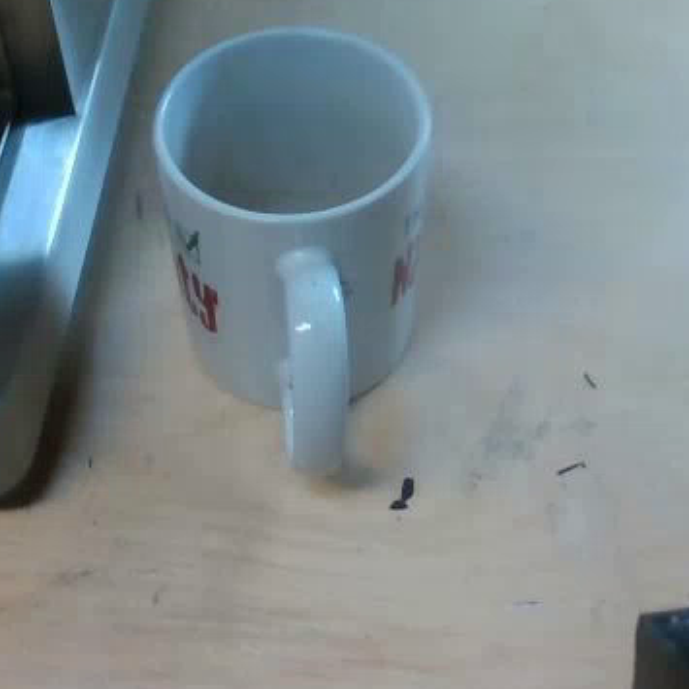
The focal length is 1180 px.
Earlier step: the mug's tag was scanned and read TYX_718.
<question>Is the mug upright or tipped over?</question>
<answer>The mug is standing upright.</answer>
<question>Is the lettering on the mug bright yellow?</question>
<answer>No, the lettering on the mug is red.</answer>
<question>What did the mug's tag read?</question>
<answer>TYX_718</answer>
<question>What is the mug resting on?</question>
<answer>The mug is on a light wooden surface.</answer>
<question>What gripper opening do I need for the mug @ 292,224 in centimeters?</question>
<answer>7.5 cm</answer>
<question>How long is the mug @ 292,224, measured along its longest visible side in centimeters?</question>
<answer>13.5 cm</answer>
